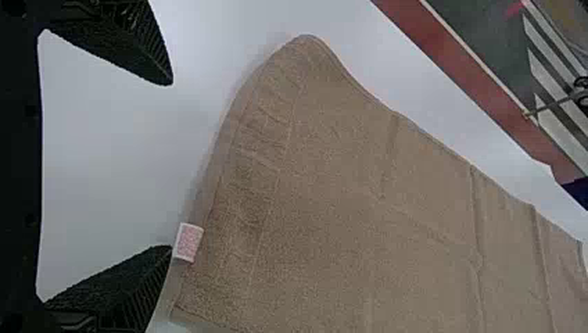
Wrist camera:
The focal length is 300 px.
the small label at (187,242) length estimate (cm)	2.6
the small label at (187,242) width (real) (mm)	18
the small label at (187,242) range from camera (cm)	23.9
